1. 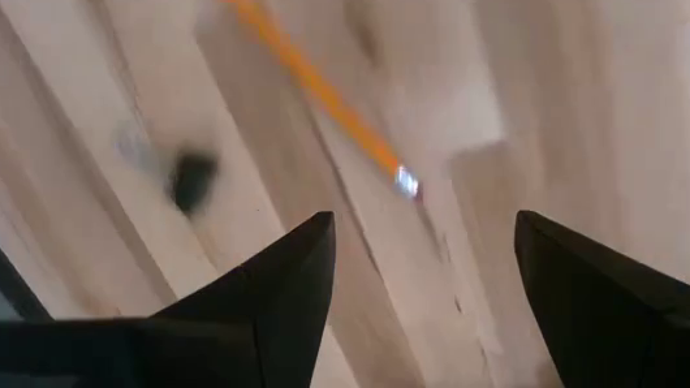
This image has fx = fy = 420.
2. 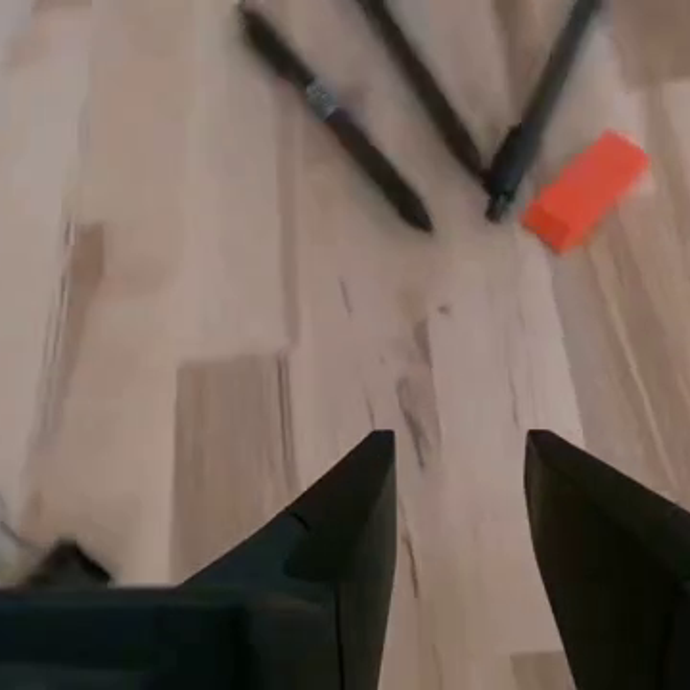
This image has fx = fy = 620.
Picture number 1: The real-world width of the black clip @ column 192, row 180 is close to 2cm.
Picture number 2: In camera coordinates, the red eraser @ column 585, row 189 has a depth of 22cm.
